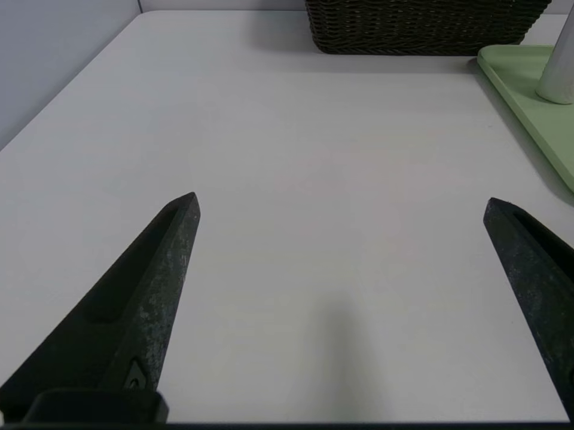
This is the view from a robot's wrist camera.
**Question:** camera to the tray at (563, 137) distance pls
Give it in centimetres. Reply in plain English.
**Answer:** I'd estimate 29.4 centimeters.

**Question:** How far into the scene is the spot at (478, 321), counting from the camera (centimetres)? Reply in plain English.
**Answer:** 18.6 centimeters or so.

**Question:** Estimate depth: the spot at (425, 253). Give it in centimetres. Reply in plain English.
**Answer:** I'd say 22.0 centimeters.

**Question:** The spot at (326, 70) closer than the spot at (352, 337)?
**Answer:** No

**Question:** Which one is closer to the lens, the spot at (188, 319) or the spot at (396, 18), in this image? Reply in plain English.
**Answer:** Going with the spot at (188, 319).

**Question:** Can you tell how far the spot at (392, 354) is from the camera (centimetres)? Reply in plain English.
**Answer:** It's about 17.7 centimeters away.

